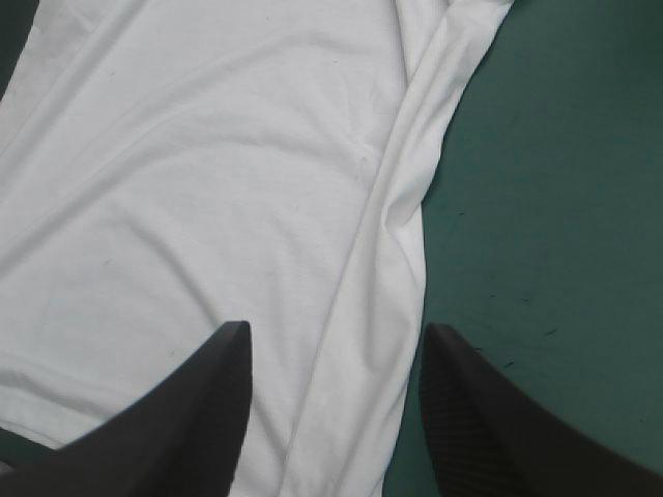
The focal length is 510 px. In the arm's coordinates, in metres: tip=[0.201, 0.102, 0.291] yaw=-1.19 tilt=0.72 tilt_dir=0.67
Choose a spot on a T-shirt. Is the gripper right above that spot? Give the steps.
T-shirt: pixel (218, 161)
Where the gripper would land: (408, 384)
Gap right in the picture ≈ -0.143 m
Gap up in the picture ≈ 0.164 m
Picture right, in the arm's axes = (cos(yaw), sin(yaw)) = (cos(-1.19), sin(-1.19)) = (0.372, -0.928)
Picture up, in the arm's axes = (-sin(yaw), cos(yaw)) = (0.928, 0.372)
Move = gap right × picture right + gap up × picture up = -0.143 × (0.372, -0.928) + 0.164 × (0.928, 0.372) = (0.099, 0.194) m
Goal = tip + move = (0.201, 0.102) + (0.099, 0.194) = (0.300, 0.296) m
Length of the move = √(0.099² + 0.194²) = 0.218 m
Lined up (within 0.02 m)? 0.218 ≥ 0.02, so no
